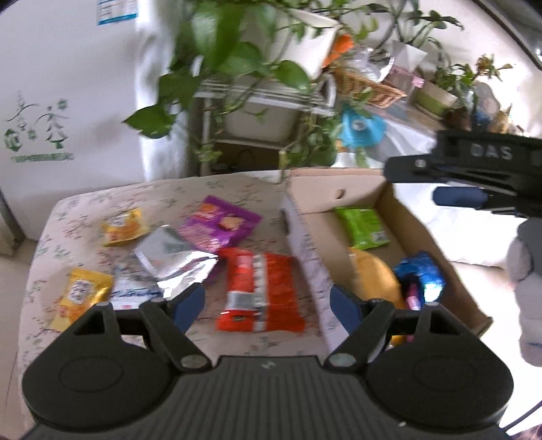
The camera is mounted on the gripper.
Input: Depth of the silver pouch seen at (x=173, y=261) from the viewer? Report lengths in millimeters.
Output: 246
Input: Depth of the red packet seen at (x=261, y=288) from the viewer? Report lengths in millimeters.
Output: 260
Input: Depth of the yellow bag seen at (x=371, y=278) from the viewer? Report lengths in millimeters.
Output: 242
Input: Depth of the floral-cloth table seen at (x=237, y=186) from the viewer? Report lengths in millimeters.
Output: 432
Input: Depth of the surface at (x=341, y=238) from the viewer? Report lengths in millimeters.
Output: 358
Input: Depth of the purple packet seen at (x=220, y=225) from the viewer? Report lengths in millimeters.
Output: 310
